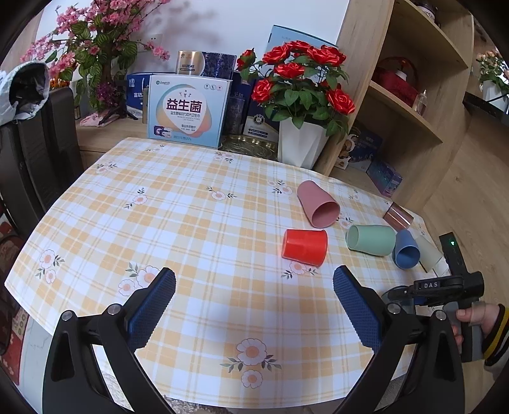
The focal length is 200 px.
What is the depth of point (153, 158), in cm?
46.4
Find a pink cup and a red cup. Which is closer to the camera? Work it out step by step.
Pink cup: at (322, 217), depth ≈ 42.3 cm
Red cup: at (304, 246), depth ≈ 29.7 cm
Compare the depths: 29.7 < 42.3
Closer: red cup
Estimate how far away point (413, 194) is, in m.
0.60
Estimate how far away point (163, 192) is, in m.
0.38
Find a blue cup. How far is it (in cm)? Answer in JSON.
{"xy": [405, 253], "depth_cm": 39.2}
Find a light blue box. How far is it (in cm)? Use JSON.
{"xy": [186, 107], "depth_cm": 53.7}
